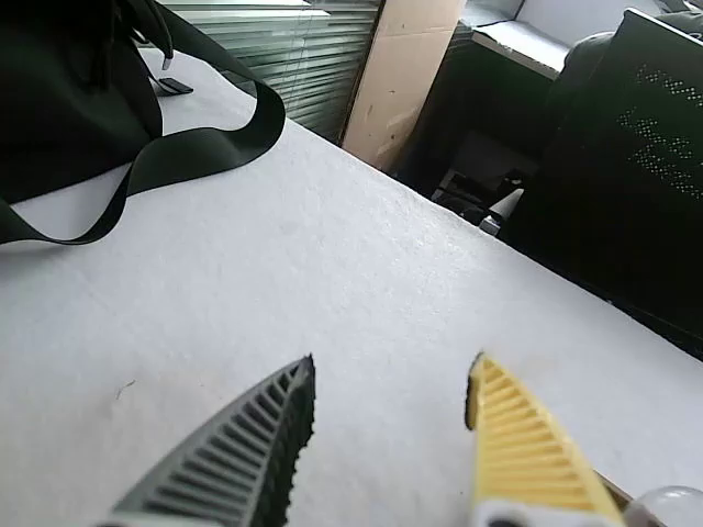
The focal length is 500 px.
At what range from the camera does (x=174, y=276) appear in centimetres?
25.6

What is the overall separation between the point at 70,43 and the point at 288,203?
14.6cm

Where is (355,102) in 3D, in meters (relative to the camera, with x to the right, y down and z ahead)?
(0.021, -0.287, 0.917)

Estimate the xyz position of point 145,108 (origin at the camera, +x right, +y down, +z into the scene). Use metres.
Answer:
(-0.122, -0.093, 0.308)

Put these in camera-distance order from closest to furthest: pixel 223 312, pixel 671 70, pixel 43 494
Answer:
pixel 43 494 < pixel 223 312 < pixel 671 70

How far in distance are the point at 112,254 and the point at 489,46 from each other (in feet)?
3.92

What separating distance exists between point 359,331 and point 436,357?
0.05m

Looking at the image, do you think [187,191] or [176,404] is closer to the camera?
[176,404]

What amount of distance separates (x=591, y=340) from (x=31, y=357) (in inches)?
12.84

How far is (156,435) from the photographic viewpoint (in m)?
0.20

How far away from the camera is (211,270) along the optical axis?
267 millimetres

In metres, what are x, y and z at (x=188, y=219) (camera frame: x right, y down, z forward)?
(-0.089, -0.022, 0.284)

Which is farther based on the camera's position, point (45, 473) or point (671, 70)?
point (671, 70)

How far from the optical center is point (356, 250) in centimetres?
31.5

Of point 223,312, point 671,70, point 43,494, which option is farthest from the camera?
point 671,70

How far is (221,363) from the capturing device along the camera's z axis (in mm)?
234

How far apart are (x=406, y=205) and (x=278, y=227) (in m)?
0.11

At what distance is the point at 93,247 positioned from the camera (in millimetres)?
250

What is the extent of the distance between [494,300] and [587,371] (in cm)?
7.2

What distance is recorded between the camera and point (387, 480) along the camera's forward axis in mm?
226

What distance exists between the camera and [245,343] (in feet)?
0.81

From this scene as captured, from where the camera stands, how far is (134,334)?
0.750 feet

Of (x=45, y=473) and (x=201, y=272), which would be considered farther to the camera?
(x=201, y=272)
